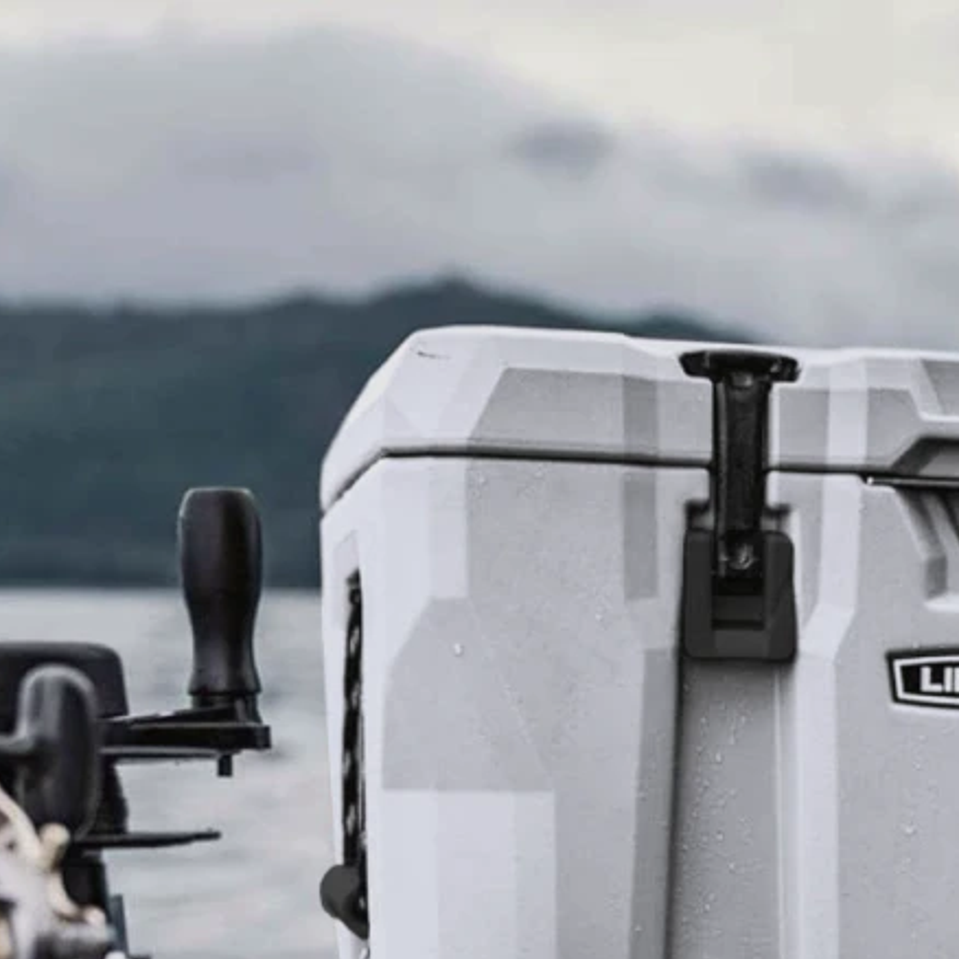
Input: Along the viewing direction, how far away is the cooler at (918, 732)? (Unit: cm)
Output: Roughly 235 cm from the viewpoint.
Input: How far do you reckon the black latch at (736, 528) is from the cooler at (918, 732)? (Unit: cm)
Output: My estimate is 16 cm.
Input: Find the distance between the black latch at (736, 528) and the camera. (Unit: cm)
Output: 233 cm or so.
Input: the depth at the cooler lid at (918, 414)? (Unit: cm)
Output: I'd estimate 235 cm.
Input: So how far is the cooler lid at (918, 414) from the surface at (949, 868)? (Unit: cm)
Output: ~27 cm
